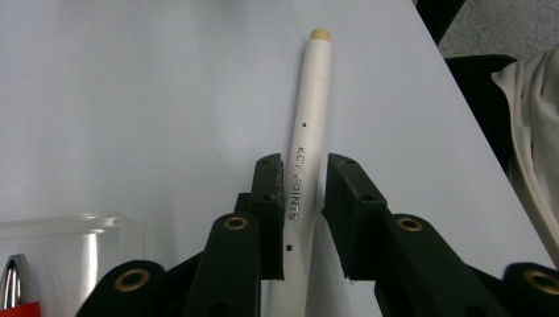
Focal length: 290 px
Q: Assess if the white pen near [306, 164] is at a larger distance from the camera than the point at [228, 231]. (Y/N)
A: Y
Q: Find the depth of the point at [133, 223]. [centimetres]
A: 10.8 centimetres
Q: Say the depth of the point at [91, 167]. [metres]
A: 0.115 metres
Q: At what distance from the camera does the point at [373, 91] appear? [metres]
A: 0.137 metres
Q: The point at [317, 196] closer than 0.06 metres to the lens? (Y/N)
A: N
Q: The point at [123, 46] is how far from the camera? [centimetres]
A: 13.4 centimetres
